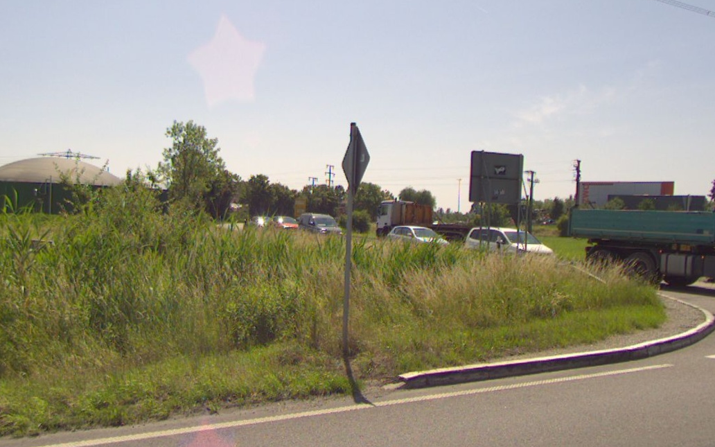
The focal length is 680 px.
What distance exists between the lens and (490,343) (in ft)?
29.6

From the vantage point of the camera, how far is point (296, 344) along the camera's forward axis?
766 cm

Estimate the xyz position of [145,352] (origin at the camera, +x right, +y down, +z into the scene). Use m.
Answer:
(-2.50, 1.47, 7.76)

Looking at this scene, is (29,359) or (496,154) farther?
(496,154)

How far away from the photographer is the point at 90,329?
27.1 ft

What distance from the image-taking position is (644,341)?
10.7 meters

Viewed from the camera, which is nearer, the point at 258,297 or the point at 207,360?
the point at 207,360

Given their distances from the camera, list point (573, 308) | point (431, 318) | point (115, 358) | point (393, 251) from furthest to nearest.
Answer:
point (393, 251)
point (573, 308)
point (431, 318)
point (115, 358)

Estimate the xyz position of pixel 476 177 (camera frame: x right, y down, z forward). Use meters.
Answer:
(3.78, -1.44, 23.45)

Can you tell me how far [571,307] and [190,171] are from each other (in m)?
60.6

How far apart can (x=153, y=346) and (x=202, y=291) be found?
1751mm

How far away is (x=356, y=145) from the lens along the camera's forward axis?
8.11 m

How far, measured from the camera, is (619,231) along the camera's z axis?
24.8 m

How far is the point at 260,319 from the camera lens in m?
9.75

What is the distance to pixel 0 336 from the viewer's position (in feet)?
22.7

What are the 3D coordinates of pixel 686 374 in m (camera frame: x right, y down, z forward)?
(3.88, 1.75, 8.90)

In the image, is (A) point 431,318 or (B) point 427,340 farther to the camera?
(A) point 431,318

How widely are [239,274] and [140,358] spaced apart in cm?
340

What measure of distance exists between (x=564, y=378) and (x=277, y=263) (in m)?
4.98

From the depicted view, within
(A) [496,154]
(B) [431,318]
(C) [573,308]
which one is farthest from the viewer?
(A) [496,154]

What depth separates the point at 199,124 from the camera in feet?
232

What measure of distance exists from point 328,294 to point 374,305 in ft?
4.80

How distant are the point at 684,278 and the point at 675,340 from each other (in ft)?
49.4
